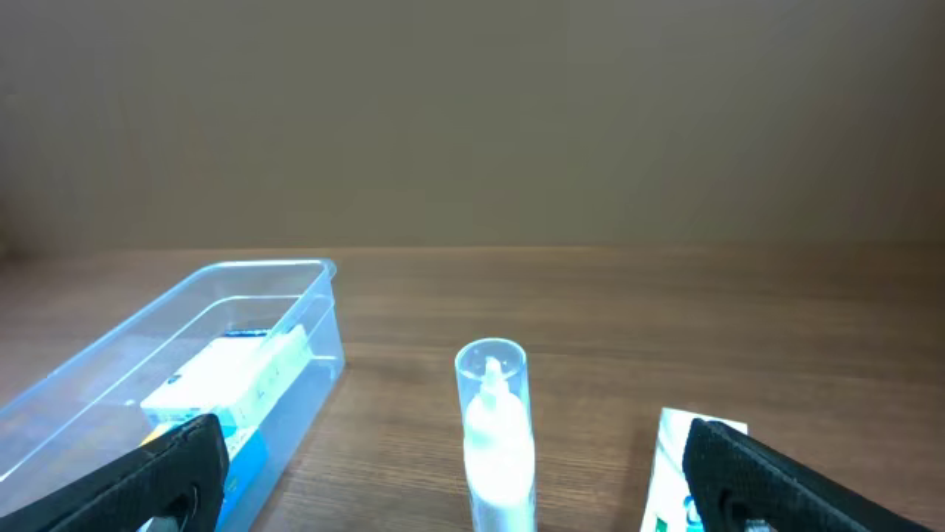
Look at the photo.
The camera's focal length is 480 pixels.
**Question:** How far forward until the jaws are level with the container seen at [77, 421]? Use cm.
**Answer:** 16.2 centimetres.

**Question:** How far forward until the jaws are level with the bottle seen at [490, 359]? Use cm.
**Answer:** 8.9 centimetres.

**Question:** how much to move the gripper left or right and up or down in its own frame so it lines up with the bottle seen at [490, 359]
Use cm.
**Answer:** Right: 0.9 centimetres; down: 4.4 centimetres.

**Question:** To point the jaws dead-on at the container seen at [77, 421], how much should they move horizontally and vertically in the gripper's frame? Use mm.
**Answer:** Left: 253 millimetres; down: 148 millimetres.

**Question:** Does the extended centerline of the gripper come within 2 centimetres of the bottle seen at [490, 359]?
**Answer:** No.

